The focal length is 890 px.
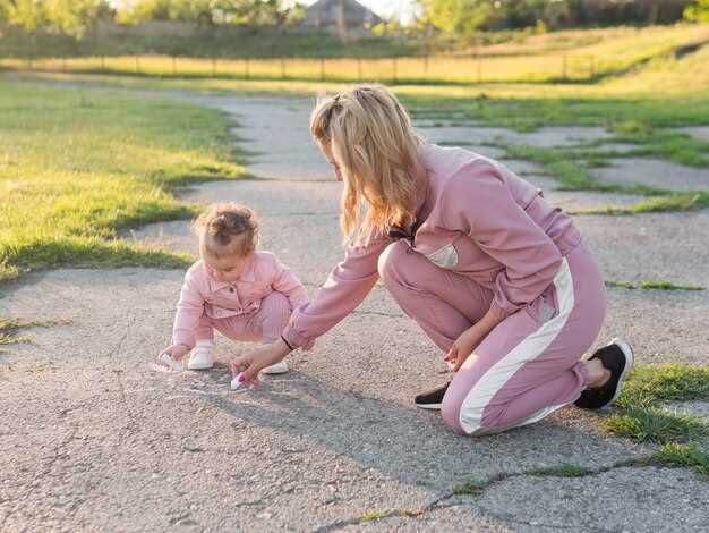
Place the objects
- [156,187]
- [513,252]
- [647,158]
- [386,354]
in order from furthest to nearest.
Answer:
[647,158]
[156,187]
[386,354]
[513,252]

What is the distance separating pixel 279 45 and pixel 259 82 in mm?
19654

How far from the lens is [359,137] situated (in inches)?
98.0

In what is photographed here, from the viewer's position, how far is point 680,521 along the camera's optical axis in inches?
81.1

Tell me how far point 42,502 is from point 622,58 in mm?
31296

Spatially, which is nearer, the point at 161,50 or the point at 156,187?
the point at 156,187

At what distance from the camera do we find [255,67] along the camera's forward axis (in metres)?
37.7

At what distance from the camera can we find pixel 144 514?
210 centimetres

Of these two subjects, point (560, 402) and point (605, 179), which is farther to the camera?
point (605, 179)

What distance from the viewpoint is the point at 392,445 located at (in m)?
2.50

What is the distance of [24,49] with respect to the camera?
146ft

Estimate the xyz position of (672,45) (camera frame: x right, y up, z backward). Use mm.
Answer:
(10443, 7241, -29141)

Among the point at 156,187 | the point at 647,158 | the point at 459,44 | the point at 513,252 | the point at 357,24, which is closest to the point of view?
the point at 513,252

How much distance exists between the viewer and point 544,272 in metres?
2.62

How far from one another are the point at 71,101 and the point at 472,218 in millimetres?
16140

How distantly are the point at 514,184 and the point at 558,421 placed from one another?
2.41 feet

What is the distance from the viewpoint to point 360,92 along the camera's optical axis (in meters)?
2.55

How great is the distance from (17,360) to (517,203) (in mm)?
1818

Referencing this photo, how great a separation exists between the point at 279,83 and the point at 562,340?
28.5 m

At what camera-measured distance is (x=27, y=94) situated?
65.8 feet

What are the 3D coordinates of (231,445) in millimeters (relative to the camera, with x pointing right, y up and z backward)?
(-346, -502, -2496)

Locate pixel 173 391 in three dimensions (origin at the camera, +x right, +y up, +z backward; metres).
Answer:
(-0.59, -0.41, -2.89)

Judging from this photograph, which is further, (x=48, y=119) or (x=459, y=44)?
(x=459, y=44)
